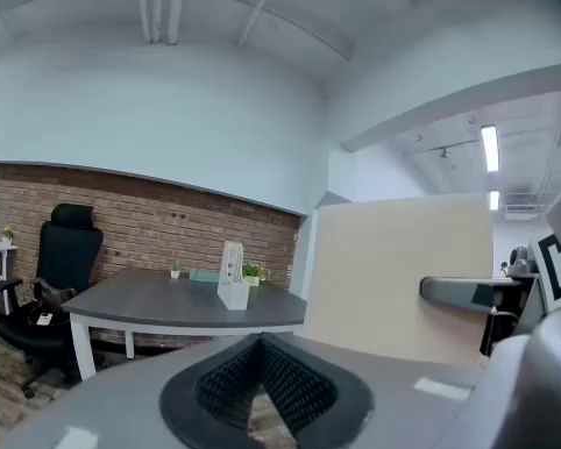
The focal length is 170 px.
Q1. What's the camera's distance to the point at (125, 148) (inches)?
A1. 37.9 inches

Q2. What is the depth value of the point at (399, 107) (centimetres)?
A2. 120.9 centimetres

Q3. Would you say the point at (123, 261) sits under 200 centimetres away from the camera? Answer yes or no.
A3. yes

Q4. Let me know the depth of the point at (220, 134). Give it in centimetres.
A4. 133.8 centimetres

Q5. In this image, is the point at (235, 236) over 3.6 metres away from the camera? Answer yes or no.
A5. no

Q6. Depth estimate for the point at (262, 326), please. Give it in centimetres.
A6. 65.9 centimetres

